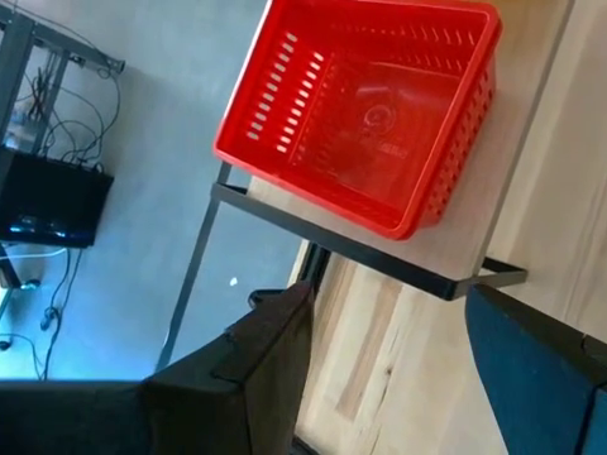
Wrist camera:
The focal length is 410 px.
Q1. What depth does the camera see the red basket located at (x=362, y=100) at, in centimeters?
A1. 28.4 centimeters.

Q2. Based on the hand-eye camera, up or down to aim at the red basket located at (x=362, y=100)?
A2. Up.

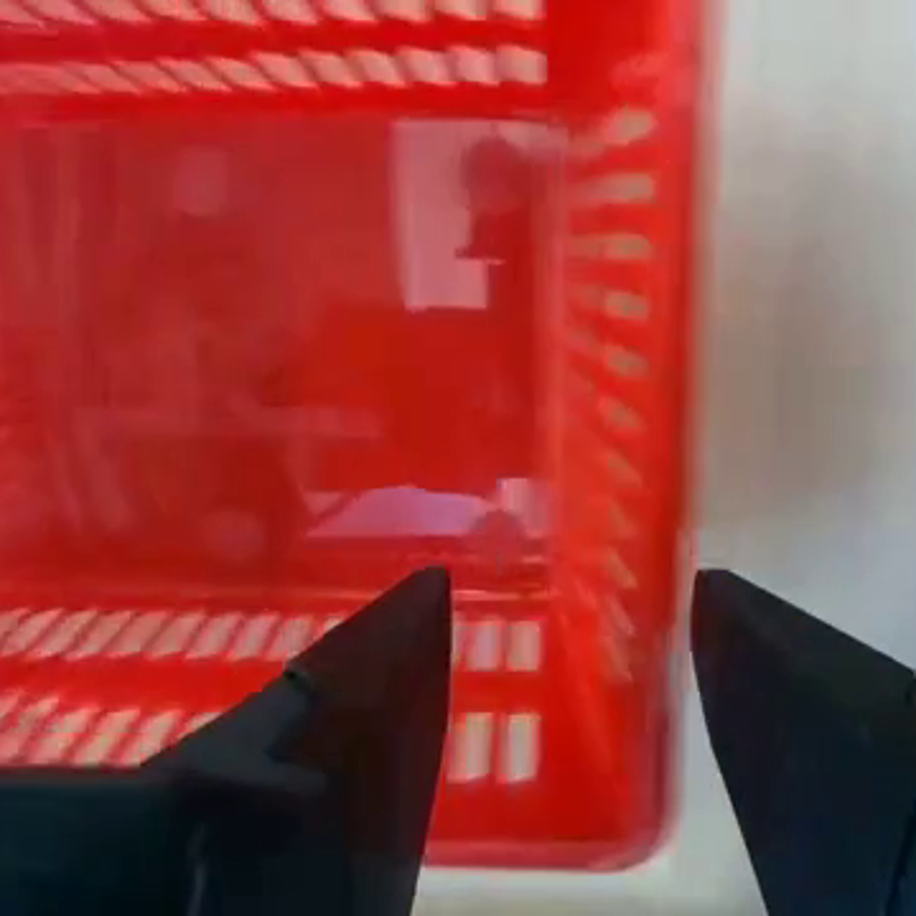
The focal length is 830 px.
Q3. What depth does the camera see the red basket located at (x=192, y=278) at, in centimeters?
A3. 15.0 centimeters.

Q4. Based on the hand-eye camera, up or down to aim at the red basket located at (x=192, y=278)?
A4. Up.

